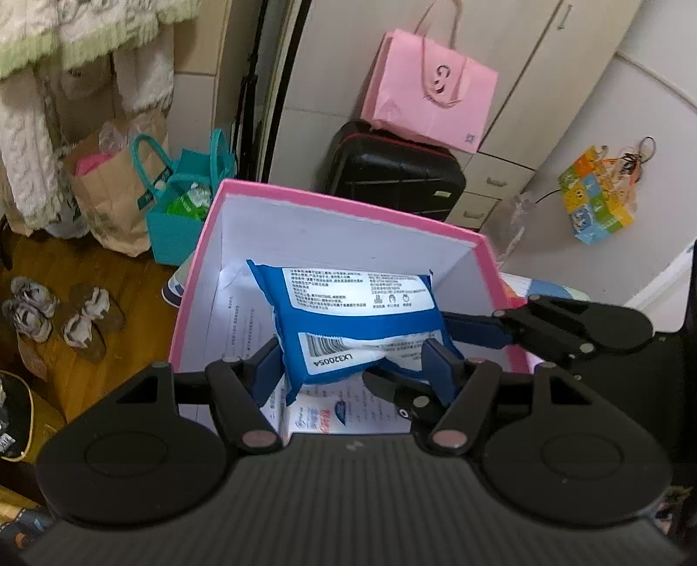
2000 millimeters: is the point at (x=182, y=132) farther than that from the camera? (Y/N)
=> N.
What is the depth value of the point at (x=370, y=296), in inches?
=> Maybe 7.1 inches.
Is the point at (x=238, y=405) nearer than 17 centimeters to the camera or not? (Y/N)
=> Y.
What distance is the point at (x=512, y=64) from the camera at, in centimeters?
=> It's about 76.0 centimeters away.
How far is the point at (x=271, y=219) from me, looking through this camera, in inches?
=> Roughly 8.9 inches.
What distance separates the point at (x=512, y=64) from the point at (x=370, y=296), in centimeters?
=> Just about 98.7 centimeters.
